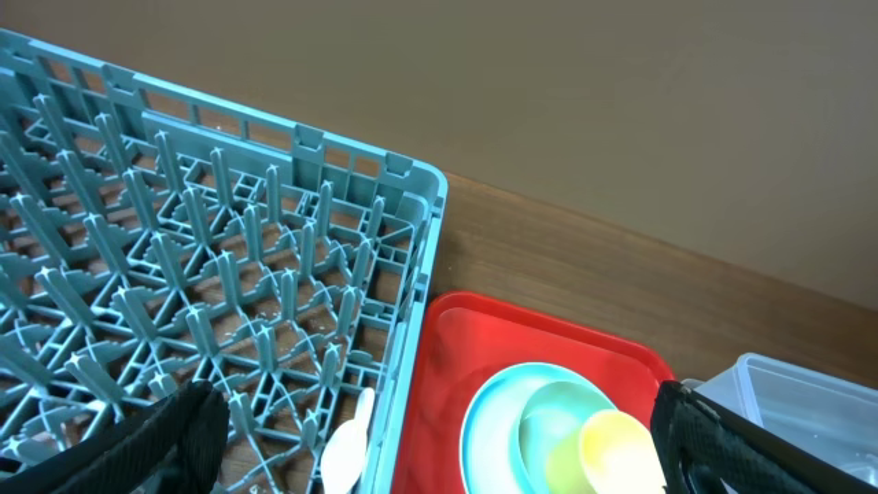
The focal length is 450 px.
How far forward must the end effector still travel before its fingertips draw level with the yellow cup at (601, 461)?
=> 0.165 metres.
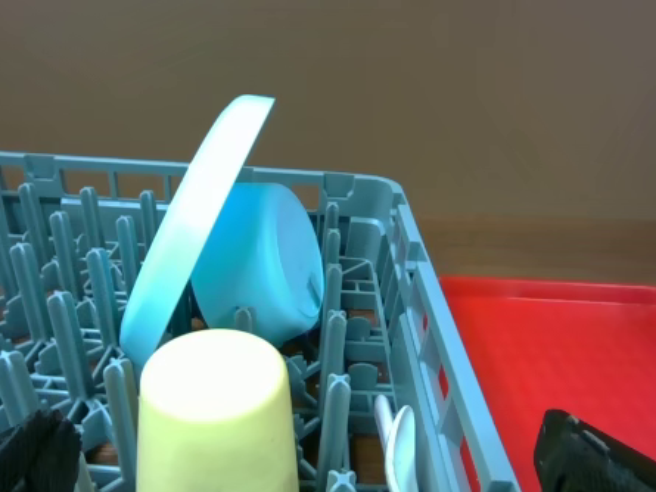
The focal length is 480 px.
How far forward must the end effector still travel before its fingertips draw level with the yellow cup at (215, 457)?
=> 0.051 metres.
